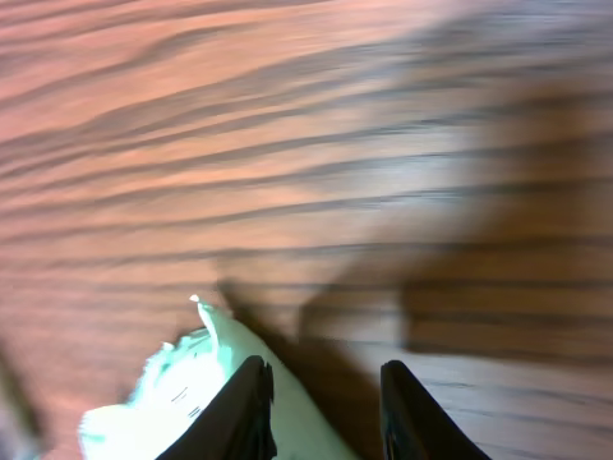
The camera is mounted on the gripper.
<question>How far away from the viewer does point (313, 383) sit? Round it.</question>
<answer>12 cm</answer>
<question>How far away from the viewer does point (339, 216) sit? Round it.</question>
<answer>10 cm</answer>
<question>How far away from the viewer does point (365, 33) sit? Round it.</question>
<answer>9 cm</answer>
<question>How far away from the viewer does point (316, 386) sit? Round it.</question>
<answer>12 cm</answer>
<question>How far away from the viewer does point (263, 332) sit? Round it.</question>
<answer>12 cm</answer>
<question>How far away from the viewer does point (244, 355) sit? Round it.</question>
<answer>11 cm</answer>
